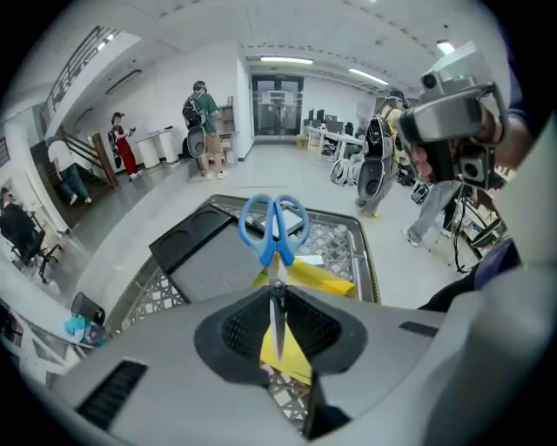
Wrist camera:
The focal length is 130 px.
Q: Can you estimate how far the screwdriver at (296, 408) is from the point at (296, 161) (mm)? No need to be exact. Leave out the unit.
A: screwdriver not visible
